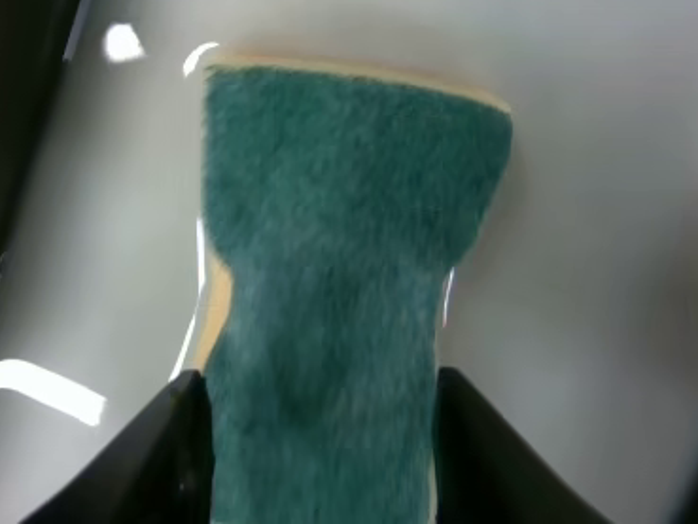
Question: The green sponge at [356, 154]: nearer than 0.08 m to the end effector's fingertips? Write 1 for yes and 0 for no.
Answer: 1

